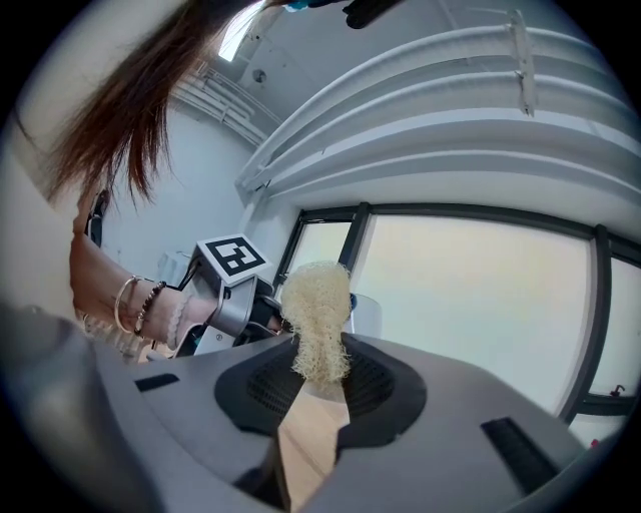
| distance from camera to the sponge seen at (314,315) | 10.5 centimetres |
| pixel (355,257) vs pixel (352,128) nearer camera | pixel (352,128) |
| foreground pick, pixel (460,272) vs pixel (344,160) | pixel (460,272) |
| pixel (356,198) camera depth | 116.4 centimetres |
| measured depth of pixel (368,249) | 114.6 centimetres |
| pixel (217,327) distance from viewpoint | 10.9 centimetres |
